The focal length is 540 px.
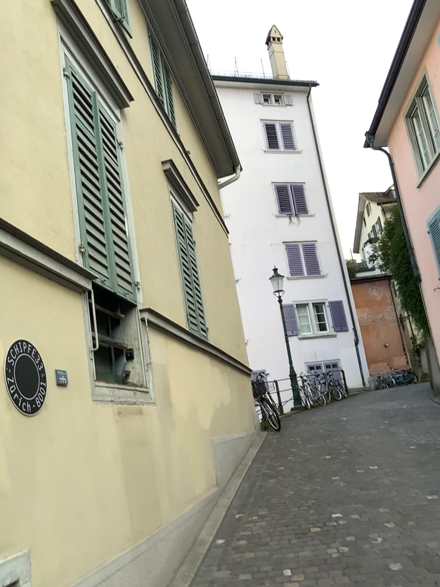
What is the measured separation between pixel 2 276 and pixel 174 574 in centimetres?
246

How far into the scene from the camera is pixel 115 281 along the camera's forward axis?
405cm

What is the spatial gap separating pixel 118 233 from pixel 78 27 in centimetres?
156

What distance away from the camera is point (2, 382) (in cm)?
227

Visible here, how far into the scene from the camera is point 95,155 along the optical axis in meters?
4.02

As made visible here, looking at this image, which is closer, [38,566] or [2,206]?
[38,566]

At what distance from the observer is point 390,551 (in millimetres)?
3816

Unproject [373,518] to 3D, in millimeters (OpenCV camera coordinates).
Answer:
(1278, 1880, 4497)

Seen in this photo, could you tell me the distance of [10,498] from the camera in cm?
215

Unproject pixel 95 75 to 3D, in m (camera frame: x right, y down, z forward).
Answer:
(-0.99, -1.75, 4.33)

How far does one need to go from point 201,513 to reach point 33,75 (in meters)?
3.74

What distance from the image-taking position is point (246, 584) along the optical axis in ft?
11.7

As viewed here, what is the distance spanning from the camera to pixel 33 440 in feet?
7.85

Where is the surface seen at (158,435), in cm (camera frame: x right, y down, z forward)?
(-47, 109, 415)

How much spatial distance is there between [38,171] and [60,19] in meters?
1.42

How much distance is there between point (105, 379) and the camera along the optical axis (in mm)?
3703

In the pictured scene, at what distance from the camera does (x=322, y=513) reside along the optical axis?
15.7 feet

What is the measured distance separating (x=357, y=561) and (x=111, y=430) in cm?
196

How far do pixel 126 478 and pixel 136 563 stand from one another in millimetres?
482
